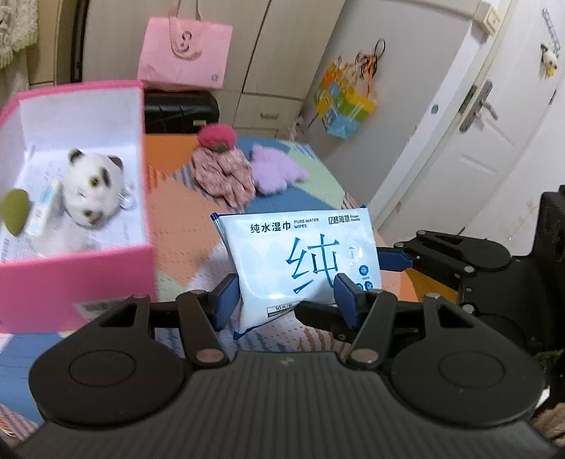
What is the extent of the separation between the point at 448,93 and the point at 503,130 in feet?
1.54

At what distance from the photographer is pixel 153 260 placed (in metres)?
0.14

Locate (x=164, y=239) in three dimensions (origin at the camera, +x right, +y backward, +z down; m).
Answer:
(-0.133, -0.268, 0.024)

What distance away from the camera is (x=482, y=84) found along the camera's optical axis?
0.60 m

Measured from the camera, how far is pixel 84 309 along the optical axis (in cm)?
14.3

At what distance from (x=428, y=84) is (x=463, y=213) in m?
0.89

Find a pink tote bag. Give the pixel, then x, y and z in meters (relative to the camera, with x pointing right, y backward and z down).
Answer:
(183,52), at (-0.350, -0.728, -0.566)

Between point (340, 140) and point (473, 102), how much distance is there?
572 mm

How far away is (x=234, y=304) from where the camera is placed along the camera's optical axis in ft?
0.45

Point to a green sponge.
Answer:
(14, 212)

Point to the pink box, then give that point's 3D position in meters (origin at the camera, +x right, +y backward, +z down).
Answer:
(71, 282), at (-0.132, -0.118, 0.040)

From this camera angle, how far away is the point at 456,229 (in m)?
1.36

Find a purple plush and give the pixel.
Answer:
(275, 173)

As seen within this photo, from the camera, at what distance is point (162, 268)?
24.3 cm

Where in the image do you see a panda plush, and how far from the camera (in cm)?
(90,190), 20.3 cm

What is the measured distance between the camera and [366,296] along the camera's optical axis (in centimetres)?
11.3

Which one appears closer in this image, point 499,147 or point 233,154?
point 233,154

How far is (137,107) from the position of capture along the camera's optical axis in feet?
1.01

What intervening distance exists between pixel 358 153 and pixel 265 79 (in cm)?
53.4

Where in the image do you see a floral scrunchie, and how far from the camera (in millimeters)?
[225,177], 344 millimeters

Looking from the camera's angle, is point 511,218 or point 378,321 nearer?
point 378,321

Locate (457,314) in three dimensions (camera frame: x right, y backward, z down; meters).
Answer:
(0.062, -0.075, 0.034)

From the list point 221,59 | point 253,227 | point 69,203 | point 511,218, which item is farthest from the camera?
point 511,218
